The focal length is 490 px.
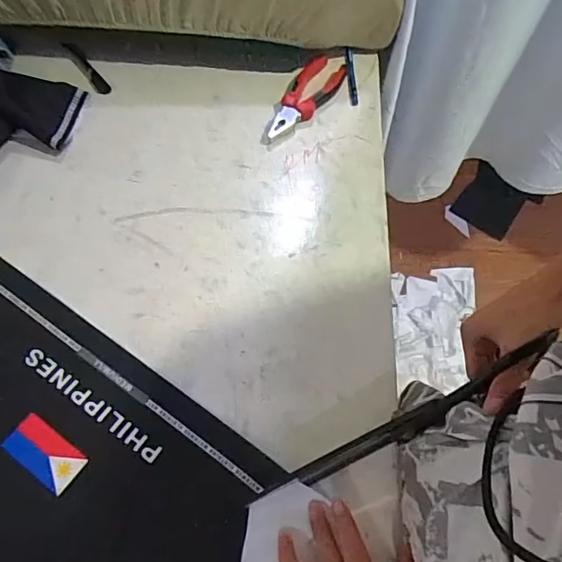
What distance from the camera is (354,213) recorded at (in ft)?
1.851

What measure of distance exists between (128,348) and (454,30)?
2.153ft

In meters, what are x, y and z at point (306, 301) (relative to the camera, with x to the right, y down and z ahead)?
(0.026, 0.022, 0.509)

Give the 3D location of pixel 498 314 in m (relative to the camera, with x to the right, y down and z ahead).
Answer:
(0.182, 0.028, 0.409)

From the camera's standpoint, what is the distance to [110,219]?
1.876 feet

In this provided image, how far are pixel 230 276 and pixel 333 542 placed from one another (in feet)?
0.889

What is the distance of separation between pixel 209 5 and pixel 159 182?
0.777ft

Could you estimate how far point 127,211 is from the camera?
577 mm

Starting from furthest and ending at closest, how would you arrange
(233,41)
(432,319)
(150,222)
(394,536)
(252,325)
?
1. (432,319)
2. (233,41)
3. (150,222)
4. (252,325)
5. (394,536)

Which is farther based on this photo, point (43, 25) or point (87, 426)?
point (43, 25)

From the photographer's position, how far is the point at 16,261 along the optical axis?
540mm

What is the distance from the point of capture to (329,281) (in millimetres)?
520

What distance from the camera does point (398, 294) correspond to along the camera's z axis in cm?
142.4

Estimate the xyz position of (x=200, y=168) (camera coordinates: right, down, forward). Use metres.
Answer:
(-0.100, -0.139, 0.607)

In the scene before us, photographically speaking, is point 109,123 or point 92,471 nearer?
point 92,471

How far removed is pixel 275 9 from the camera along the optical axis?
0.609m

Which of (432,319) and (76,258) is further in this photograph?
(432,319)

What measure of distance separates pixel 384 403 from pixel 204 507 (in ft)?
0.608

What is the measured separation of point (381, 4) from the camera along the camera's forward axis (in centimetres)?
61.9

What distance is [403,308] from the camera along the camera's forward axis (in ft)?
4.604

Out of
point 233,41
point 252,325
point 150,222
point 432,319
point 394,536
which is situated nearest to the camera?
point 394,536

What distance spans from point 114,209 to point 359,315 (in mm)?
312

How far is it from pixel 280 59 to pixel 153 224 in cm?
29.8
